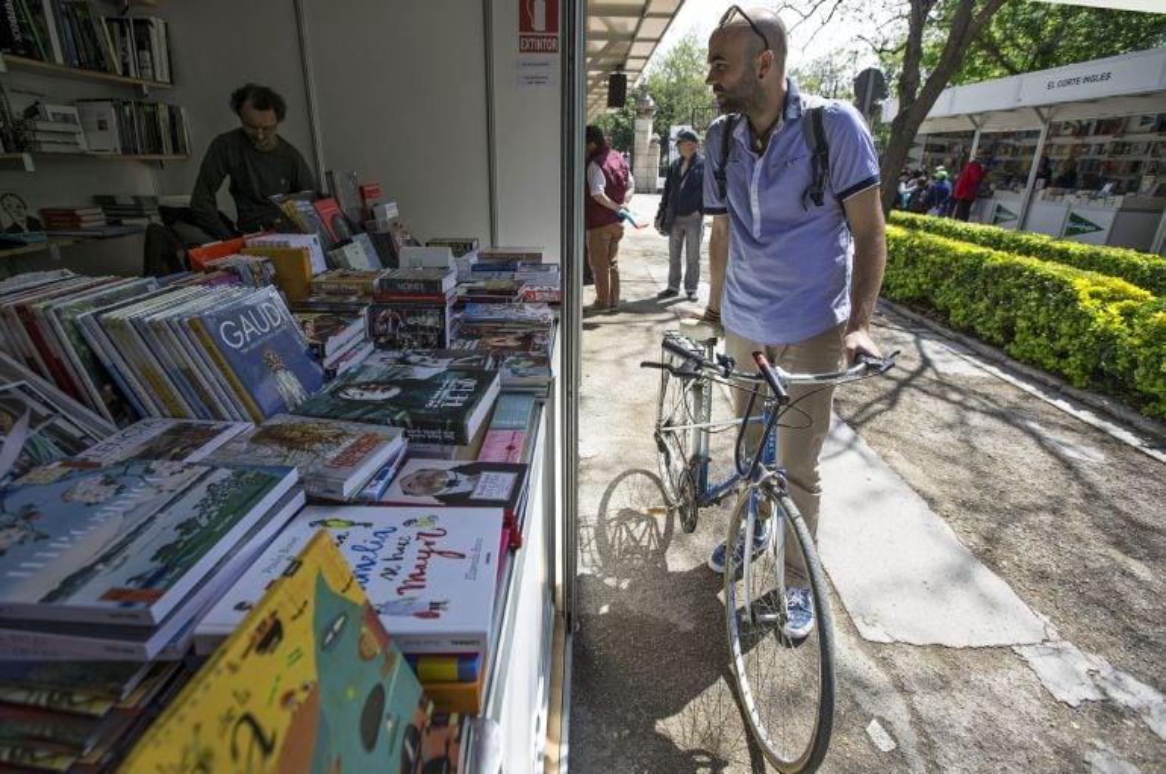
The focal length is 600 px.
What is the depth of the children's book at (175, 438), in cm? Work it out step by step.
Endpoints: (76, 458), (252, 425)
True size ≈ 31.6 cm
Size in pixels = √((252 − 76)² + (458 − 425)²) = 179 px
Distance = focal length × true size / size in pixels = 600 × 31.6 / 179 = 105.9 cm
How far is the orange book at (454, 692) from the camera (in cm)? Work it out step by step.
Endpoints: (422, 685), (485, 685)
True size ≈ 7.6 cm
Size in pixels = 485 − 422 = 63 px
Distance = focal length × true size / size in pixels = 600 × 7.6 / 63 = 72.4 cm
